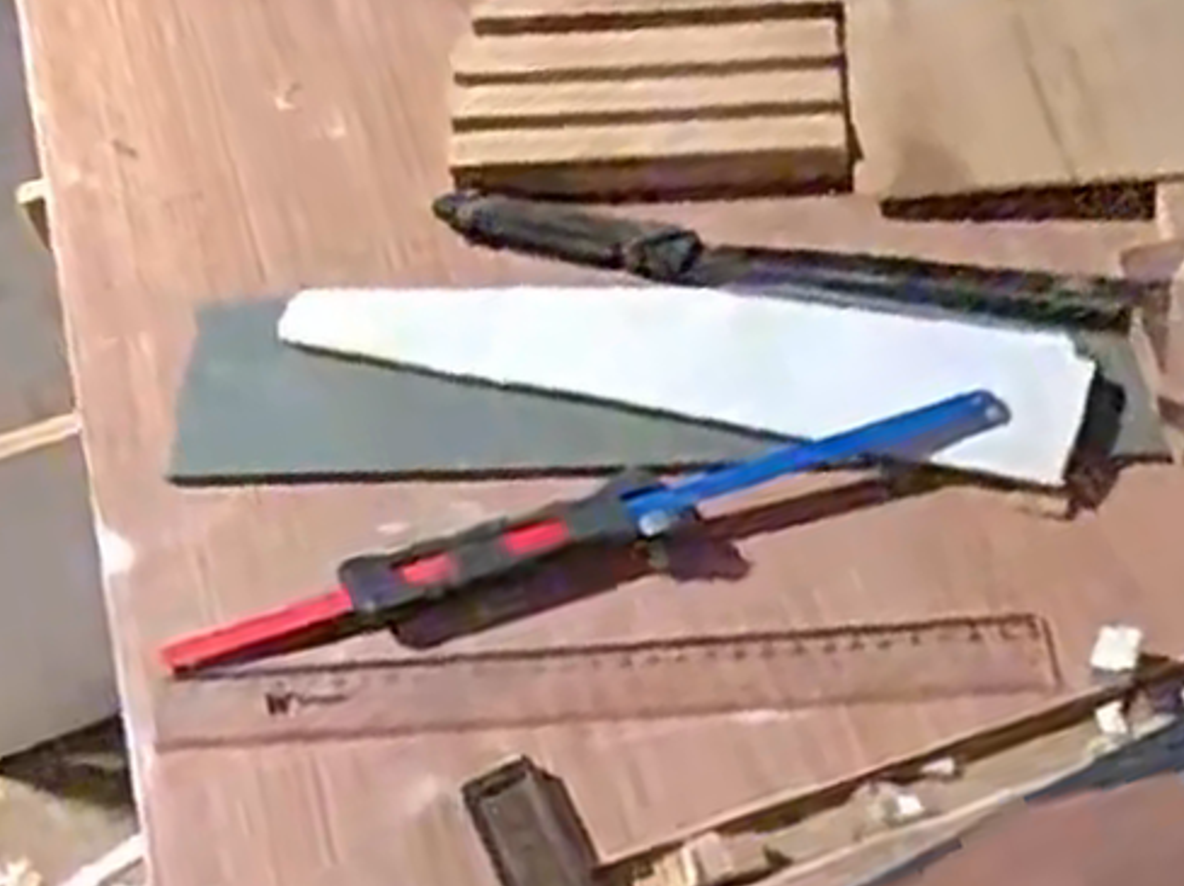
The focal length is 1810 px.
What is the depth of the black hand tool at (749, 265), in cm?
71.7
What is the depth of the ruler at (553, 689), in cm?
62.0
